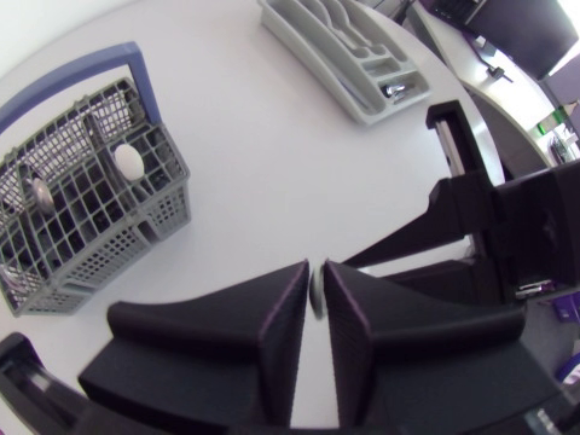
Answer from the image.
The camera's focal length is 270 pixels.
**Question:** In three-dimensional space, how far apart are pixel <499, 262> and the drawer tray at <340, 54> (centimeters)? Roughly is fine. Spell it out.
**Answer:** forty-nine centimetres

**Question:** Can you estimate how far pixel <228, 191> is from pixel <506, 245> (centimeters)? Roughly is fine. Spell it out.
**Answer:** thirty-one centimetres

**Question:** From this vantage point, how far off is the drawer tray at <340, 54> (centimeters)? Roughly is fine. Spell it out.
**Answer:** forty-six centimetres

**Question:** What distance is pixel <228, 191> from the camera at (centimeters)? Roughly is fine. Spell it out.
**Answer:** thirty-five centimetres

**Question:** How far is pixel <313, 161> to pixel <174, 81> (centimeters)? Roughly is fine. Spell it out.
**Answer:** twenty-six centimetres

